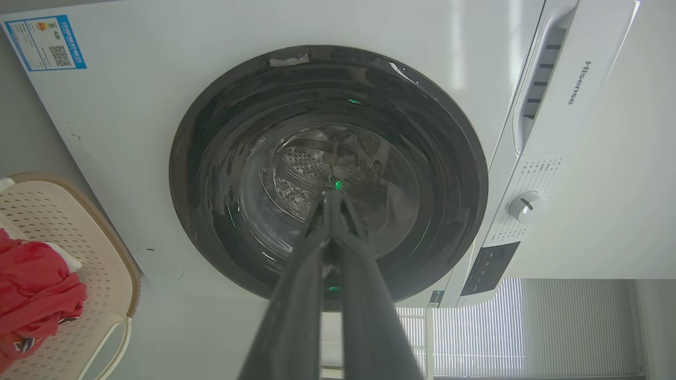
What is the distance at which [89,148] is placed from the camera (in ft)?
1.517

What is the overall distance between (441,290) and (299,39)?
1.830 ft

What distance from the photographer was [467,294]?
1.930 ft

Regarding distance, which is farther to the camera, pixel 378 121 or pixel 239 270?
pixel 239 270

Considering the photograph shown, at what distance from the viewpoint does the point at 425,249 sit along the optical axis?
464 mm

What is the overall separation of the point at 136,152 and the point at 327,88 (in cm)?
37.0

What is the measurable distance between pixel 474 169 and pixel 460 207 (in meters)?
0.069

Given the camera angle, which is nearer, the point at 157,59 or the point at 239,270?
the point at 157,59

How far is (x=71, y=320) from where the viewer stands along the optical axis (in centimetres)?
41.5

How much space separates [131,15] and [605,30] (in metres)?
0.613

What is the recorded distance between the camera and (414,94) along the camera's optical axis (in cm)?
32.8

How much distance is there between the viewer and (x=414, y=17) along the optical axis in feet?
0.991

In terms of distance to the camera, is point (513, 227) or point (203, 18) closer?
point (203, 18)

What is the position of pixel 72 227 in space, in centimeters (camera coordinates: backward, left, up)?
(-37.9, 40.8, -7.0)

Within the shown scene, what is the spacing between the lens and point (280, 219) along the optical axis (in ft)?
1.783

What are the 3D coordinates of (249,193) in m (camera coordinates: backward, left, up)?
(-0.482, 0.165, -0.022)

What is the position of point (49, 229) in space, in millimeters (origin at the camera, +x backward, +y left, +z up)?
(-376, 446, -74)

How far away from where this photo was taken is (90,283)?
16.66 inches

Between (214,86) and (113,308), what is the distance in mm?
431

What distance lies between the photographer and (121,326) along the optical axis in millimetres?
431

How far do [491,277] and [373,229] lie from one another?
291 mm
